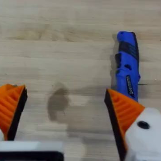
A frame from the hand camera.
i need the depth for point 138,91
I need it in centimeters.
42.2 cm
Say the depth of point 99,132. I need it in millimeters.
403 mm
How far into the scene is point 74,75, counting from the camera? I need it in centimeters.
41.4 cm
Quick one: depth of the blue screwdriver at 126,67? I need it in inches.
15.4 in
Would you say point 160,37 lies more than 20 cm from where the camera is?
yep
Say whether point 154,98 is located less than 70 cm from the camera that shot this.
yep
